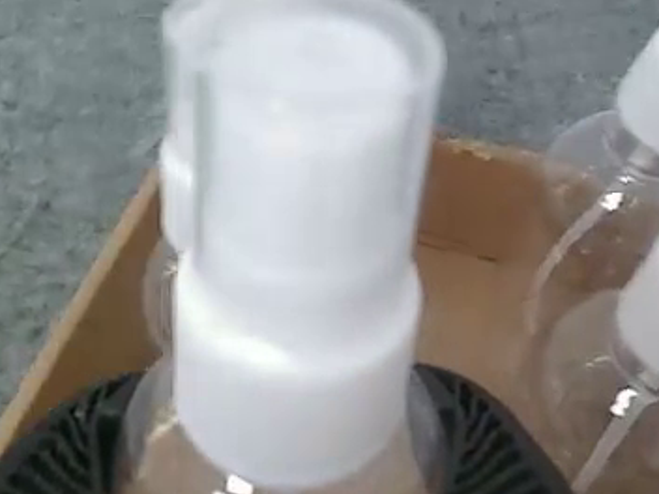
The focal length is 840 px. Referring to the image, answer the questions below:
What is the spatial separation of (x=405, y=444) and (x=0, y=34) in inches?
15.49

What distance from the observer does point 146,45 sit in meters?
0.43

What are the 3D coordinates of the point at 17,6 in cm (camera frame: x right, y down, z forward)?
(-16.8, -13.0, 44.9)

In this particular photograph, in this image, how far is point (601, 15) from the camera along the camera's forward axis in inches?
18.66

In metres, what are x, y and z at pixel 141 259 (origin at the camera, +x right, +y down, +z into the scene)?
(-0.064, 0.004, 0.285)

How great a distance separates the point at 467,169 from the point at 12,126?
0.21 m

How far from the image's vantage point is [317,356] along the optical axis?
0.297 ft

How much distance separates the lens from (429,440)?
4.61 inches

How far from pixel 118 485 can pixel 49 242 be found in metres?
0.26

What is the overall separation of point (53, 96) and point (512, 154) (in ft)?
0.73

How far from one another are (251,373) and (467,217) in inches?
10.56

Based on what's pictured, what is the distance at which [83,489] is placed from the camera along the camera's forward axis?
0.343ft

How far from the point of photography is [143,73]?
0.42 m

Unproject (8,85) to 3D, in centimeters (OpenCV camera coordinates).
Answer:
(-15.8, -8.0, 41.1)

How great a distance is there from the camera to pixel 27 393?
0.24m

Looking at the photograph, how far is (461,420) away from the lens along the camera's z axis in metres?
0.12

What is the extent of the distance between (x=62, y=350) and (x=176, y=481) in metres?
0.15

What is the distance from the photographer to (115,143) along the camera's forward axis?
0.39 meters
